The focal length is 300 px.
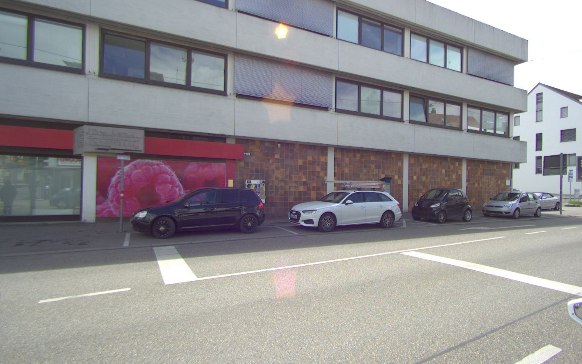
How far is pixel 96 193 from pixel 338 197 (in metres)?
9.39

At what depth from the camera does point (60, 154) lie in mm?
10992

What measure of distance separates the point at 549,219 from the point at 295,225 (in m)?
13.1

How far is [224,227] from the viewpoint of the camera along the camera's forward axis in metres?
10.4

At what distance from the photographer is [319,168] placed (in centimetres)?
1531

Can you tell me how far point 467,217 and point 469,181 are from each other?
699 centimetres

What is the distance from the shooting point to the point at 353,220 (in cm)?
1101

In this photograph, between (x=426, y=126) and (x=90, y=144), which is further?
(x=426, y=126)

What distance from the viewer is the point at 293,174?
14665 mm

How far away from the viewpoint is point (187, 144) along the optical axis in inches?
482

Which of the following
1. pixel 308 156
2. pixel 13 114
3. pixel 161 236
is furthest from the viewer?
pixel 308 156

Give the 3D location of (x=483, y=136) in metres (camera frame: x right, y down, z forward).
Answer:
(12.78, -3.10, 20.08)

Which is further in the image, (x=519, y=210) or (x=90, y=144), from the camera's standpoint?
(x=519, y=210)

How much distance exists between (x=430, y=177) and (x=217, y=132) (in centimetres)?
1339

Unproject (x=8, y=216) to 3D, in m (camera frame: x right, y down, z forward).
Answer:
(-1.76, 0.19, 1.84)

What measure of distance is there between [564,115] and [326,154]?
4367 centimetres

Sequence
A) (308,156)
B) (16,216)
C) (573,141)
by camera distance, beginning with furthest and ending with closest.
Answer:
1. (573,141)
2. (308,156)
3. (16,216)

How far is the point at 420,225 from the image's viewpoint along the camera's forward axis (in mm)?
12017

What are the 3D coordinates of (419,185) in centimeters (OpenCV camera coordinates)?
(774, 9, 1833)

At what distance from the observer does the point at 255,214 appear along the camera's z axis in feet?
33.5

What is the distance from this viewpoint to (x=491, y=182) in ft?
70.6

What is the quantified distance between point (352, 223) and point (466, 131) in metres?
12.3

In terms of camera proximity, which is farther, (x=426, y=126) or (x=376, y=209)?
(x=426, y=126)
